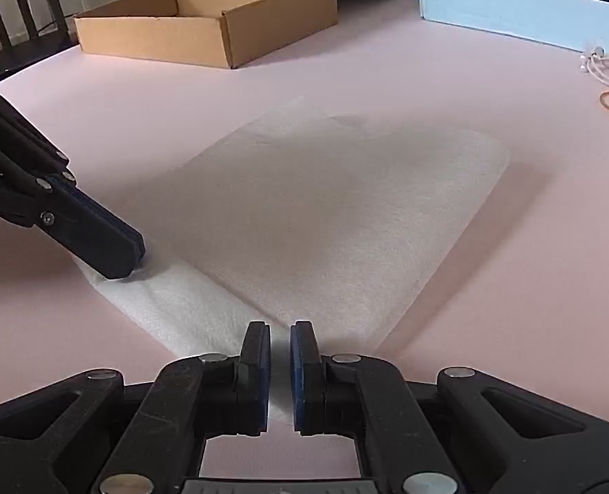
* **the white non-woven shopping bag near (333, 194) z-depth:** 240 millimetres
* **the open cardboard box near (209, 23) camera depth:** 404 millimetres
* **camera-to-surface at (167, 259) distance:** 219 millimetres
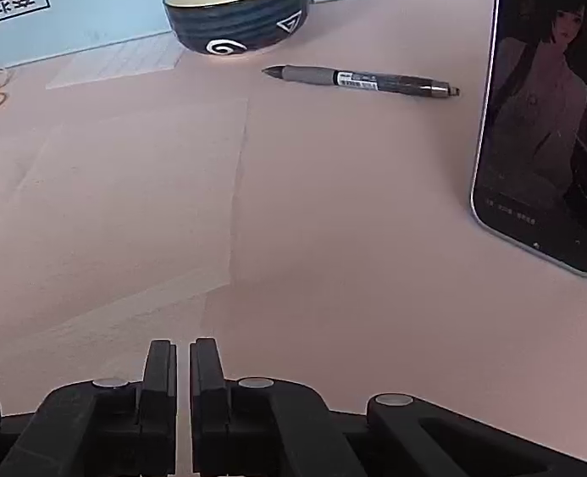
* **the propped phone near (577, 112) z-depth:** 218 millimetres
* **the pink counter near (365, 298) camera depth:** 248 millimetres
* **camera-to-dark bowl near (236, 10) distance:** 432 millimetres
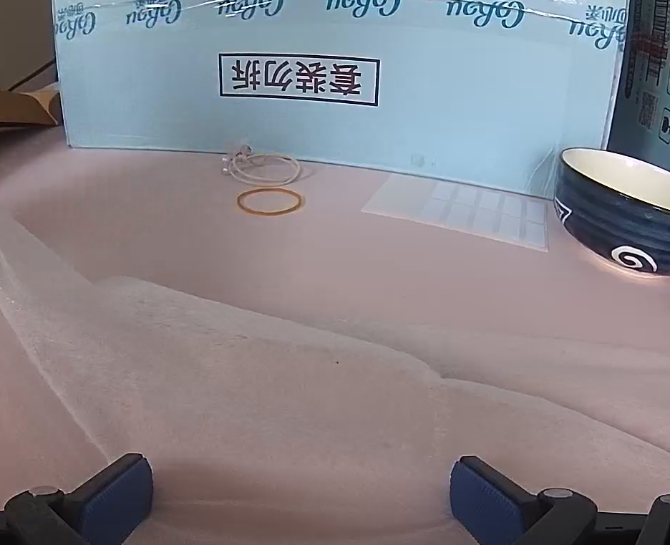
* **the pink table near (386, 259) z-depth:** 285 millimetres
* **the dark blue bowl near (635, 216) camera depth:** 258 millimetres
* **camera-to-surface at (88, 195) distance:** 361 millimetres
